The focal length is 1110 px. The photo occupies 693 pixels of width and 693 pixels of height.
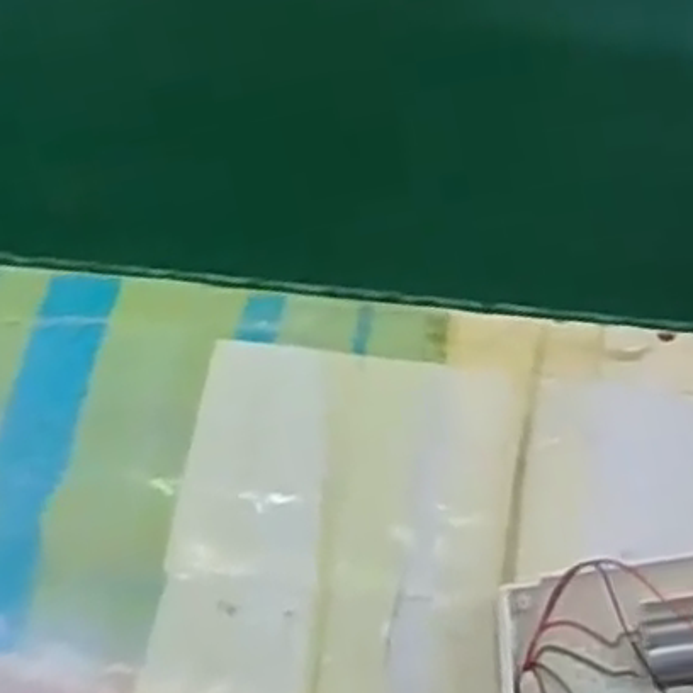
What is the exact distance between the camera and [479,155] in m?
0.792

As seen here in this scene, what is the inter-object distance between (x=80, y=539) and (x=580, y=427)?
0.714ft

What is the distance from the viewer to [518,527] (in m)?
0.492

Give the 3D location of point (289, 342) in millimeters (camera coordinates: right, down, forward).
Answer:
(-25, -3, 531)

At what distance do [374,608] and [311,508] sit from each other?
4.9cm

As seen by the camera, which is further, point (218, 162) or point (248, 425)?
point (218, 162)

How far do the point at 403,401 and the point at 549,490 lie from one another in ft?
0.250

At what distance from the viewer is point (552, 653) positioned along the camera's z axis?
1.512 ft

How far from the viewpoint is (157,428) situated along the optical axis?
1.700 ft

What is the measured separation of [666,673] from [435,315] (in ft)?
0.628

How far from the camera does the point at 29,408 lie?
0.527m

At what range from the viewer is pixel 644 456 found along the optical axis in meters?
0.487

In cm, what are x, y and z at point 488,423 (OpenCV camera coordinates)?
(6.5, 3.4, 50.8)

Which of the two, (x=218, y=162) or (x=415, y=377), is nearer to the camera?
(x=415, y=377)

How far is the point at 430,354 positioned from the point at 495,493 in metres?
0.073

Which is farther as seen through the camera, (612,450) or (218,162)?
(218,162)

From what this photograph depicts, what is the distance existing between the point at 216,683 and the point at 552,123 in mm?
467

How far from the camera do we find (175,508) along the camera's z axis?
0.500m

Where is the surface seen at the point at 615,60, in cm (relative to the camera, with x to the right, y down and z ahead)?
(19.2, -20.3, 75.8)

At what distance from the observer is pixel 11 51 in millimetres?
709

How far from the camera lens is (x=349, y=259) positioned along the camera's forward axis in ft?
2.628
